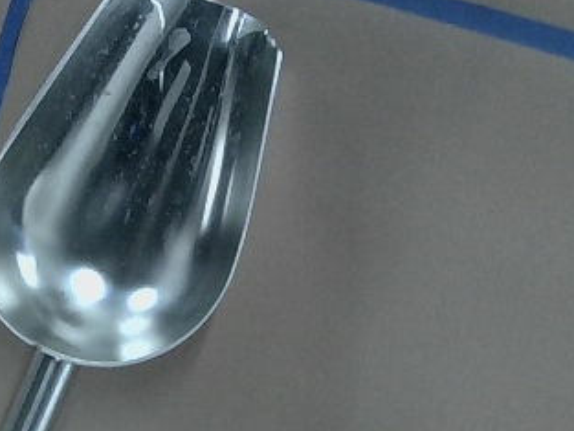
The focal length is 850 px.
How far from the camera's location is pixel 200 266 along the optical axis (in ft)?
1.076

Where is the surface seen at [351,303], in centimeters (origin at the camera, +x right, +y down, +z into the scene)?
(2.5, 3.5, 34.1)

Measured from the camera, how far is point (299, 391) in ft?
1.126

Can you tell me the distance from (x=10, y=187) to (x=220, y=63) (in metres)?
0.094

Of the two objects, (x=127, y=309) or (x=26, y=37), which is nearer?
(x=127, y=309)

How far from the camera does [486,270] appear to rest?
0.338m

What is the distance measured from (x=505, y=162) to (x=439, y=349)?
0.249 feet

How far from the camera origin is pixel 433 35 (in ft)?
1.098

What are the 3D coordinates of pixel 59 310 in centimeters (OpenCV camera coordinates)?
(-8.5, 3.6, 31.0)

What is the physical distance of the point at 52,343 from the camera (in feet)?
0.980

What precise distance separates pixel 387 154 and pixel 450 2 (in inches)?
2.42

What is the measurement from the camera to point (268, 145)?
340 mm

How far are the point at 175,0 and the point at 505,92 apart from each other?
13.1 centimetres

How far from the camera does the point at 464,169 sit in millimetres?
337

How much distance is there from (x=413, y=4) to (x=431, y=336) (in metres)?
0.128

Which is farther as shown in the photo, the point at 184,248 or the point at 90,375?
the point at 90,375

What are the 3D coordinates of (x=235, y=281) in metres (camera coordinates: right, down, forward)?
(-0.021, 0.027, 0.343)

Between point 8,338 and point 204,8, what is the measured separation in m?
0.159

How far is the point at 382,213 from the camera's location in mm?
339

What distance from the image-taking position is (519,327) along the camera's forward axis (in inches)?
13.34

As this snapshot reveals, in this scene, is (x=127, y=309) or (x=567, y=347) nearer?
(x=127, y=309)
